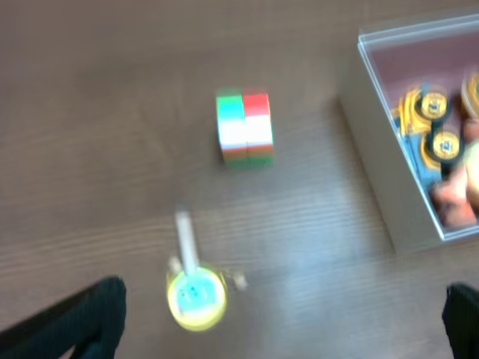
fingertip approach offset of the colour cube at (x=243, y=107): 9 inches
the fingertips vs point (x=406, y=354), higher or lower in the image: higher
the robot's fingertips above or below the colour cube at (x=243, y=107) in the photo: below
